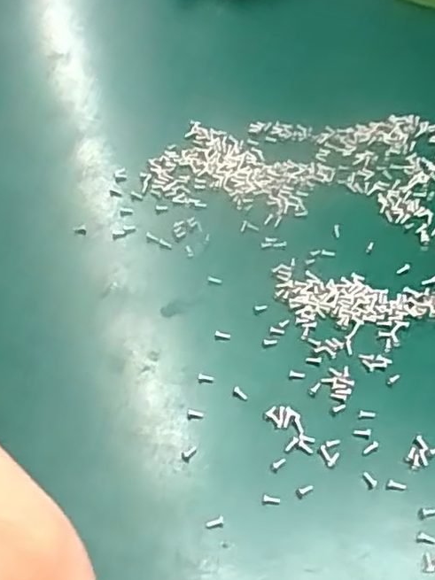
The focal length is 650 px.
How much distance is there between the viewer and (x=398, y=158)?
0.802ft

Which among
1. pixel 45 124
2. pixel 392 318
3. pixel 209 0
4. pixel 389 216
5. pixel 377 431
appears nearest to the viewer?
pixel 377 431

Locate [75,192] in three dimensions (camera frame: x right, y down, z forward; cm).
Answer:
(-12.2, -8.3, 56.1)

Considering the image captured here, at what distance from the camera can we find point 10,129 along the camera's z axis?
52.8 cm

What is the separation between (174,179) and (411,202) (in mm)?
83

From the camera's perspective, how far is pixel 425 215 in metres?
0.227

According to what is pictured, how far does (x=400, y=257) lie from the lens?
0.703 feet

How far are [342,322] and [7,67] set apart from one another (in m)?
0.380

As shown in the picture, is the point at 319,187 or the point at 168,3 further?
the point at 168,3

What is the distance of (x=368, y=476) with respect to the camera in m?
0.166

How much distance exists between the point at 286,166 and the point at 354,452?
0.369 ft

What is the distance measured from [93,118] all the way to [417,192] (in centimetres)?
31.6

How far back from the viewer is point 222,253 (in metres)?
0.216

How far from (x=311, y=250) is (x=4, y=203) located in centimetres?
45.0

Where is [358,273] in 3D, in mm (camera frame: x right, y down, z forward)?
(44, -5, 207)

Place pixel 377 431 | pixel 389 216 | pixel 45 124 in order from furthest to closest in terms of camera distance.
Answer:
pixel 45 124
pixel 389 216
pixel 377 431

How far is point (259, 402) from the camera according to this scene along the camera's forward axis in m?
0.180

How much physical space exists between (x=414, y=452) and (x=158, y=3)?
269 mm

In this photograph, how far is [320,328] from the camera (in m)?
0.196

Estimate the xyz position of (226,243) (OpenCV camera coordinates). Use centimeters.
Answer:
(0.3, -1.5, 21.9)

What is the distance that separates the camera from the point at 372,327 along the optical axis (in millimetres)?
196

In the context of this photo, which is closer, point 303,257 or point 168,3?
point 303,257

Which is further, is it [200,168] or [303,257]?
[200,168]
